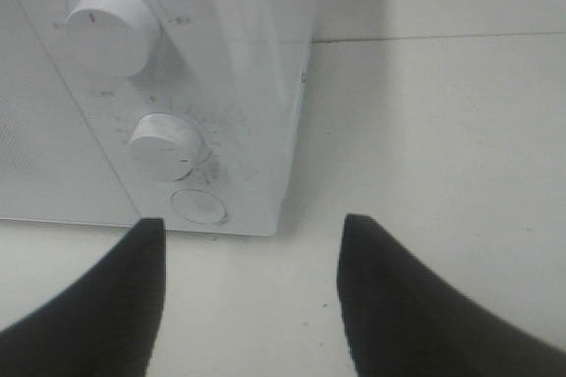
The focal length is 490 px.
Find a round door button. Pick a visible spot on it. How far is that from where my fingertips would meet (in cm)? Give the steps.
Where the fingertips would meet: at (252, 252), depth ≈ 12.0 cm
Round door button: at (199, 205), depth ≈ 30.9 cm
Forward = object depth - fingertip depth = 30.9 - 12.0 = 18.9 cm
Right of the fingertips ≈ -3.3 cm
Down from the fingertips ≈ 1.9 cm
Distance = √(forward² + right² + down²) = √(18.9² + (-3.3)² + 1.9²) = 19.3 cm
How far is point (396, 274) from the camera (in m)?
0.09
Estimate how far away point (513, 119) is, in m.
0.39
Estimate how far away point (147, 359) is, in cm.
10.2
